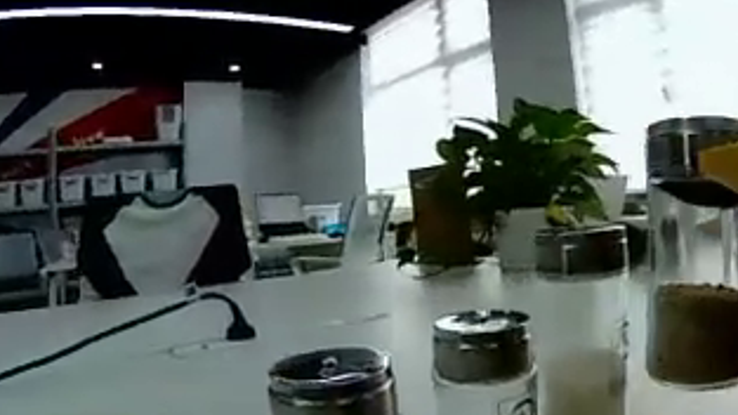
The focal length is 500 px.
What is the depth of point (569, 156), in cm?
97.6
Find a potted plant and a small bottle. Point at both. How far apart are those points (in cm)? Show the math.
Potted plant: pixel (524, 170), depth ≈ 100.6 cm
Small bottle: pixel (581, 265), depth ≈ 25.4 cm
Offset in the image plane ≈ 18.7 cm
Depth offset = 100.6 - 25.4 = 75.2 cm
Distance = √(offset in the image plane² + depth offset²) = √(18.7² + 75.2²) = 77.5 cm
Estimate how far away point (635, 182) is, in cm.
249.6
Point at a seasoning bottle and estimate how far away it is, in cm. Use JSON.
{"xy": [335, 413], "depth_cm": 14.5}
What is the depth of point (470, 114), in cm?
343.7
